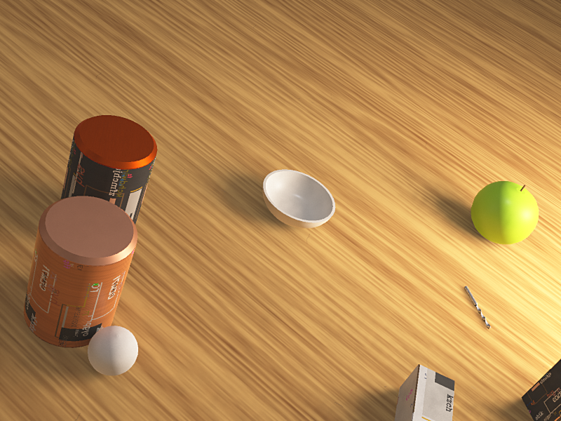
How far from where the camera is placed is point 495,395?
0.701m

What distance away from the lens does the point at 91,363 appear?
1.796 feet

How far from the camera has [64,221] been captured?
51.9 centimetres

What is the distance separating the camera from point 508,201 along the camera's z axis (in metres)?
0.856

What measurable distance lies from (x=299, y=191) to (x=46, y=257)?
37.4cm

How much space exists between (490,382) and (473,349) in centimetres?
4.2

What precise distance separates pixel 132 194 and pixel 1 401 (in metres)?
0.204

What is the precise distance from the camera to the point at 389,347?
69.8 centimetres

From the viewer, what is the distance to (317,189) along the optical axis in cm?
81.8

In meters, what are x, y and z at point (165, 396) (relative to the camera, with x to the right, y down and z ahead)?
(-0.095, 0.154, 0.567)

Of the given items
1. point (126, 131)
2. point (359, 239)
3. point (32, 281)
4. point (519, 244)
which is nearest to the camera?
point (32, 281)

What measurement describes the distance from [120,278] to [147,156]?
12.4cm

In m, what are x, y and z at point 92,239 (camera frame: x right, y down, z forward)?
(-0.141, 0.022, 0.516)

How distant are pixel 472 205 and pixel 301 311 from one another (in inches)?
12.75

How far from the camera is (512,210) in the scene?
85.3 cm

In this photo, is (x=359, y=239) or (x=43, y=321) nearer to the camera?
(x=43, y=321)

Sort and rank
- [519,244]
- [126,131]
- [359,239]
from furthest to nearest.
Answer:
[519,244], [359,239], [126,131]

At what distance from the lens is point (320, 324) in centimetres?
68.8

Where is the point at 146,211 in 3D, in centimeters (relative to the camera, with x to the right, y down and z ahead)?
(-14.1, 0.1, 71.9)

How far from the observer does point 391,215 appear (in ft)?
2.851

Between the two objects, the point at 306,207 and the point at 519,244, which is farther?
the point at 519,244

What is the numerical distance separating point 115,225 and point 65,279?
0.056 m
